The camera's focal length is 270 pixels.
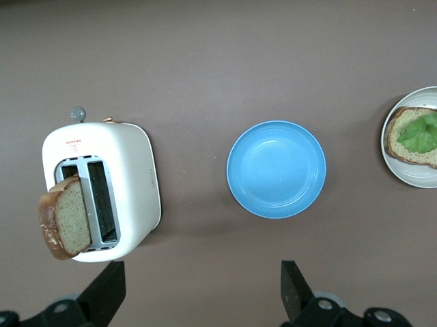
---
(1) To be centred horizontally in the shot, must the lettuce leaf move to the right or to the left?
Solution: Left
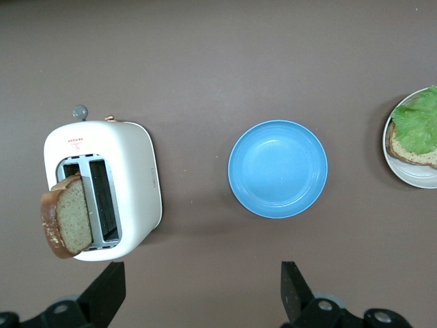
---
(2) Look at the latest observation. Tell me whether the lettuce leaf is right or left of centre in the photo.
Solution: Right
